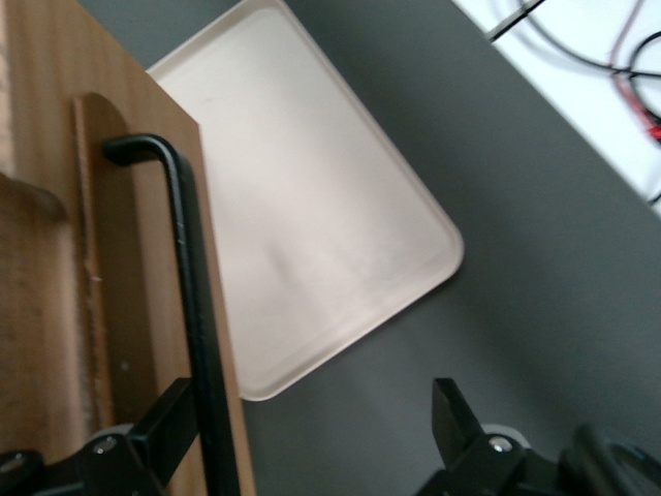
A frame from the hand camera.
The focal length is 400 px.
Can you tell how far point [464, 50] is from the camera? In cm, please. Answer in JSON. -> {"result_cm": 42}
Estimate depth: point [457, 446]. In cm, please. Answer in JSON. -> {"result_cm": 11}
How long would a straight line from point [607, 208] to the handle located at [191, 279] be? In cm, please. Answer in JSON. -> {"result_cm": 40}
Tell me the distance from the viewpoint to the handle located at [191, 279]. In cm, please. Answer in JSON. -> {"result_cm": 14}
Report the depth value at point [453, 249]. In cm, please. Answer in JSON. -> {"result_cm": 39}
